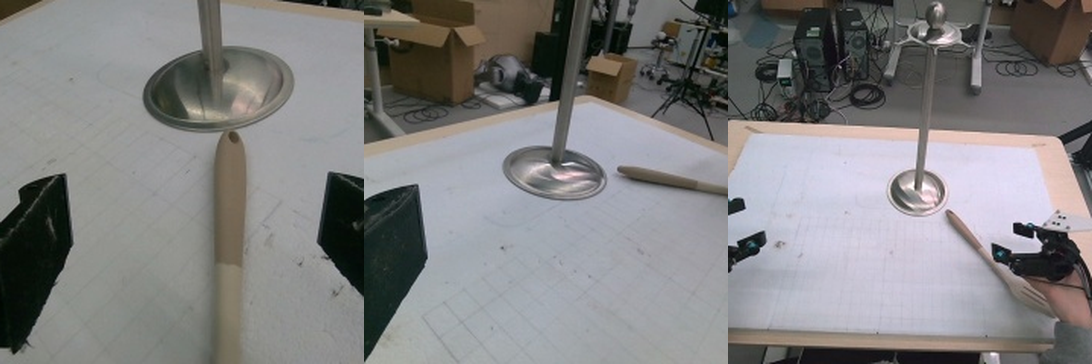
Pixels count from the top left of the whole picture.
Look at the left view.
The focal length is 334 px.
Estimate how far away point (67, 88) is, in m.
0.390
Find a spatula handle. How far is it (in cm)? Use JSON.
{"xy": [230, 196], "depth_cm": 21.9}
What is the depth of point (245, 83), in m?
0.318
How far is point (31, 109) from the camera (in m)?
0.372
